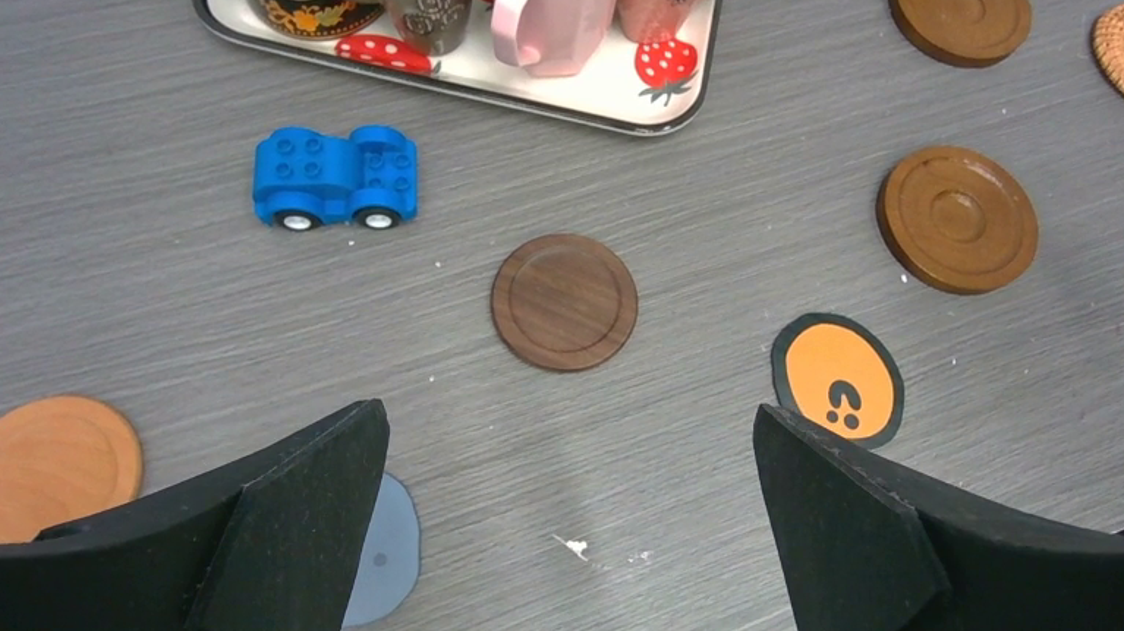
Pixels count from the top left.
**Question:** From the camera's point of view, is the plain orange coaster at x=52, y=467 or the strawberry tray farther away?
**Answer:** The strawberry tray.

**Question:** distance camera the blue coaster at x=387, y=573
**Answer:** 13.3 inches.

**Question:** Wider than 2 inches? I mean the glossy brown coaster at x=564, y=287. Return a boolean.
**Answer:** True

**Question:** I'd like the distance from the camera to the glossy brown coaster at x=564, y=287.
**Answer:** 15.4 inches.

